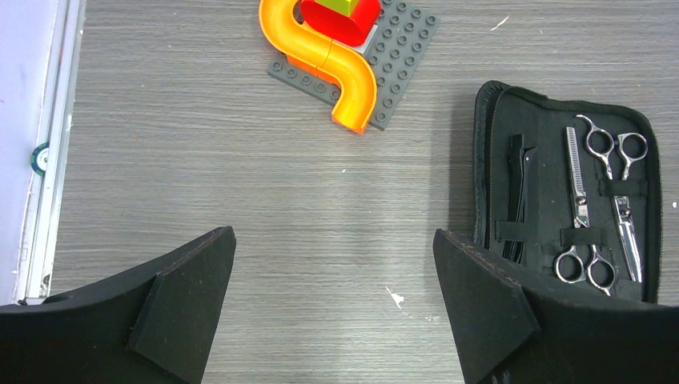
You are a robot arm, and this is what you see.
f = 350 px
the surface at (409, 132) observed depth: 0.334m
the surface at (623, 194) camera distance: 0.313m
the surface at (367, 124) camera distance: 0.335m
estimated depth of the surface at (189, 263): 0.104m
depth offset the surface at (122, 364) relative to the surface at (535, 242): -0.234m
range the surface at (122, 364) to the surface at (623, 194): 0.391m
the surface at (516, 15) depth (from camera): 0.350m
